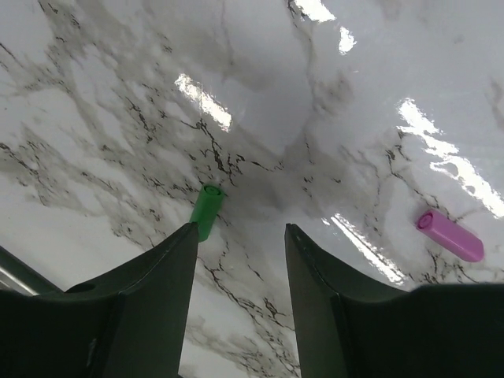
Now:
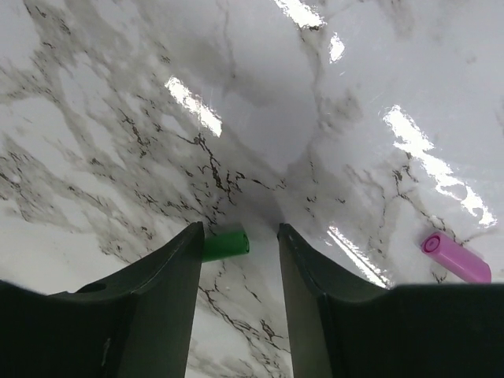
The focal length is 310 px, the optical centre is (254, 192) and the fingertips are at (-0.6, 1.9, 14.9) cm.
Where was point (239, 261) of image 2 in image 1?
[242, 241]
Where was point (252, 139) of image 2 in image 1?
[250, 123]
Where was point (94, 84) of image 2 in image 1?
[102, 75]
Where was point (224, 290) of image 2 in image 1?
[228, 270]
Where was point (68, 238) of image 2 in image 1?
[83, 221]
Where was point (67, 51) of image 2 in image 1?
[77, 44]
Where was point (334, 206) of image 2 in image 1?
[330, 186]
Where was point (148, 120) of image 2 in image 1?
[153, 107]
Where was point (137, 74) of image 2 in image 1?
[142, 64]
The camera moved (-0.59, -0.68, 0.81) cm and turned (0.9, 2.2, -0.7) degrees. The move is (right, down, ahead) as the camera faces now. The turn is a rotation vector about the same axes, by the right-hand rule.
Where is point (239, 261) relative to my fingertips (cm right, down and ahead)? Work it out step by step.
Same point in image 1: (242, 241)
Lens distortion: small
With the camera's turn undone = (242, 241) rotated by (-0.9, -2.2, 0.7) degrees = (229, 246)
Parallax in y = 246 − 261 = -15 px
Pixels from centre = 246 − 192 = 54 px
Depth = (focal length × move down − pixels from centre × move ahead) / parallax = (310 × (-0.68) − 54 × 0.81) / (-15) = (-210.8 − 43.74) / (-15) = -254.54 / (-15) = 17.0 cm
Right of the camera = (x − centre x) × depth / focal length = (239 − 254) × 17.0 / 310 = -0.8 cm
Down from the camera = (y − centre y) × depth / focal length = (261 − 192) × 17.0 / 310 = 3.8 cm
From the fingertips = (right, down, depth) − fingertips = (-0.8, 3.8, 17.0) − (-0.6, 1.9, 14.9) = (-0.2, 1.9, 2.1) cm
Between the fingers? no
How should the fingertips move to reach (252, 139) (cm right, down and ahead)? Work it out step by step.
Same point in image 1: (250, 123)
Lens distortion: small
With the camera's turn undone = (250, 123) rotated by (-0.9, -2.2, 0.7) degrees = (239, 128)
Parallax in x = 239 − 252 = -13 px
Pixels from centre = 239 − 254 = -15 px
Depth = (focal length × move right − pixels from centre × move ahead) / parallax = (310 × (-0.59) − (-15) × 0.81) / (-13) = (-182.9 − (-12.15)) / (-13) = -170.75 / (-13) = 13.1 cm
Right of the camera = (x − centre x) × depth / focal length = (252 − 254) × 13.1 / 310 = -0.1 cm
Down from the camera = (y − centre y) × depth / focal length = (139 − 192) × 13.1 / 310 = -2.2 cm
From the fingertips = (right, down, depth) − fingertips = (-0.1, -2.2, 13.1) − (-0.6, 1.9, 14.9) = (0.5, -4.1, -1.8) cm
Between the fingers? no
